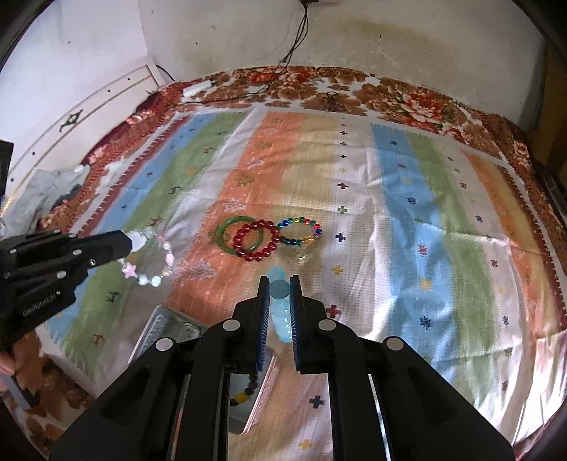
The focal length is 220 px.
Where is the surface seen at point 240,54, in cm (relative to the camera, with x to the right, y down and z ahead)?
(-20.1, -83.9, 76.0)

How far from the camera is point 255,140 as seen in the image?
51.0 centimetres

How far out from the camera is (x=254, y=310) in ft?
0.296

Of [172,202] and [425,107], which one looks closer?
[172,202]

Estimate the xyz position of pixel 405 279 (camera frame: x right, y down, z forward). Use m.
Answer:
(0.175, 0.067, 0.271)

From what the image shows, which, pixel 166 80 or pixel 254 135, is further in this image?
pixel 166 80

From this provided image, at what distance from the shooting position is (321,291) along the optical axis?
0.900 feet

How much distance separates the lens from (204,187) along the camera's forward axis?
41.3cm

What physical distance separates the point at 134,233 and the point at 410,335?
32.2cm

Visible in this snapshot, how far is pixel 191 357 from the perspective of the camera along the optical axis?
6.4 centimetres

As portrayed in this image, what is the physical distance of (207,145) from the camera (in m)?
0.516

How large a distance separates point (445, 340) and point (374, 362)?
260 millimetres

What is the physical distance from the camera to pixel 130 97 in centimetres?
74.9

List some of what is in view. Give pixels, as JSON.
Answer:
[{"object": "light blue bead bracelet", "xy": [278, 301]}]

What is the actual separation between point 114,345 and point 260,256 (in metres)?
0.271

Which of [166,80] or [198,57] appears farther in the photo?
[166,80]

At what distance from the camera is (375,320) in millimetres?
240

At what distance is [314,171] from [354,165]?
9.1 cm
